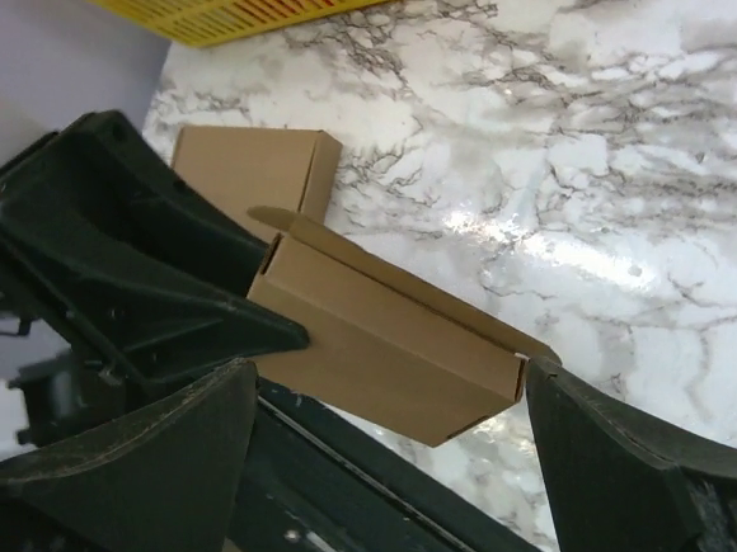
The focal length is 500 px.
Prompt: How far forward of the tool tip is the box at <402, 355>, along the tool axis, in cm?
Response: around 4.4 cm

